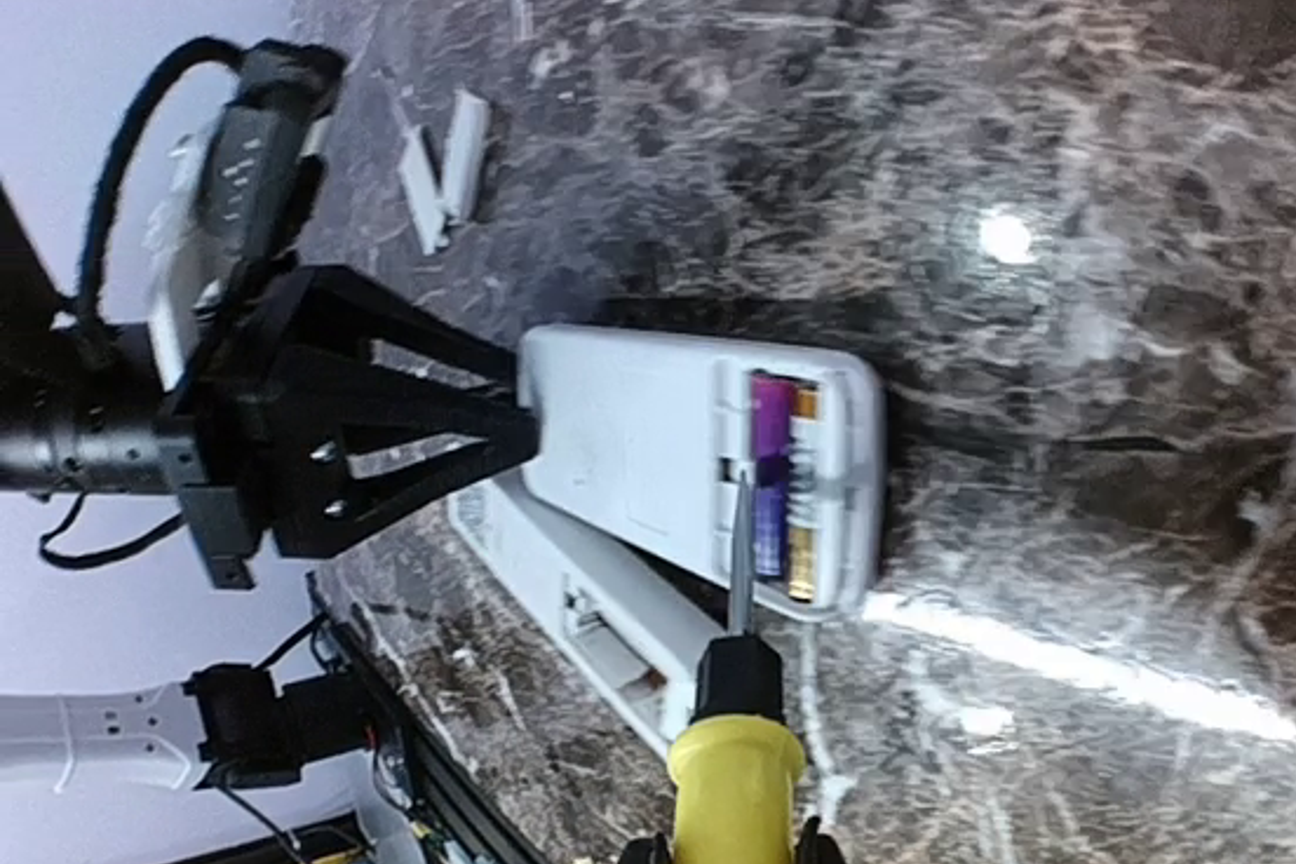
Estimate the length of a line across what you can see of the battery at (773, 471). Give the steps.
Actual span ≈ 4.2 cm
Opposite edges: (773, 376), (773, 578)
Span in the image = 578 - 376 = 202 px
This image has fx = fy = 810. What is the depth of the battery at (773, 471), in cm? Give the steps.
Depth = focal length · actual span / span in the image = 810 · 4.2 / 202 = 16.8 cm
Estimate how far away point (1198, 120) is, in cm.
10.1
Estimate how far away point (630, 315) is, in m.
0.221
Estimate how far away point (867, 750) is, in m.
0.175
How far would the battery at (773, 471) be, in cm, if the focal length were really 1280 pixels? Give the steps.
Depth = focal length · actual span / span in the image = 1280 · 4.2 / 202 = 26.6 cm
